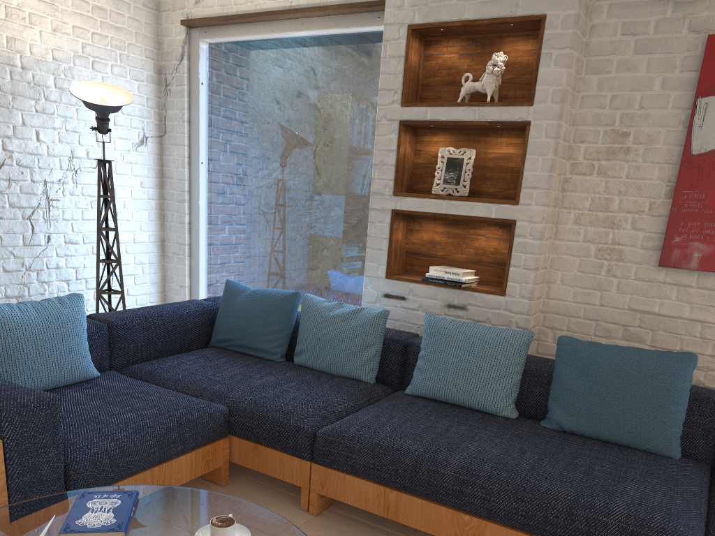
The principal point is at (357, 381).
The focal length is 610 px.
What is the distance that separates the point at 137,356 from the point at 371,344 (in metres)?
1.22

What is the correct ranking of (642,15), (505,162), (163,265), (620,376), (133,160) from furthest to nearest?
(163,265), (133,160), (505,162), (642,15), (620,376)

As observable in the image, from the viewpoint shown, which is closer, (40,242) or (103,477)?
(103,477)

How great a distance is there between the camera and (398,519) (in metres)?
2.37

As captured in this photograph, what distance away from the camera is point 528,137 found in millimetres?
2829

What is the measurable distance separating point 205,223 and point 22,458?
2793mm

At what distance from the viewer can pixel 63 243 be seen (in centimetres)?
378

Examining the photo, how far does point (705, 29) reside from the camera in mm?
2544

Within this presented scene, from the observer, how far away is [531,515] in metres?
2.06

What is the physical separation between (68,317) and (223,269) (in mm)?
1776

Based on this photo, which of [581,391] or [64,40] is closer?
[581,391]

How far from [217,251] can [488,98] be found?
2186 mm

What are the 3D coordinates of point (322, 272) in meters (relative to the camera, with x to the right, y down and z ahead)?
(-0.22, -0.70, 3.89)

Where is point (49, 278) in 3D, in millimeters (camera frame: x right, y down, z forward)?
(-1895, -637, 3750)

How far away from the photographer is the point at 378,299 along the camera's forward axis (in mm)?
3418

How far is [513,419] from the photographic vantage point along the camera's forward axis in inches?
105

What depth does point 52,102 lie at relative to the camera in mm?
3538

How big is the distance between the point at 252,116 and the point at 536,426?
8.93ft

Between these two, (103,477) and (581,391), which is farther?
(581,391)

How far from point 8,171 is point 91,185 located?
0.53 m

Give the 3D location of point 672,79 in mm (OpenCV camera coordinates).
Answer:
(1365, -1309, 2641)

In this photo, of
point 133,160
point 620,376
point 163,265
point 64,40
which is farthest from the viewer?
point 163,265

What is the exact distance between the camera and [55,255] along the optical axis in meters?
3.75
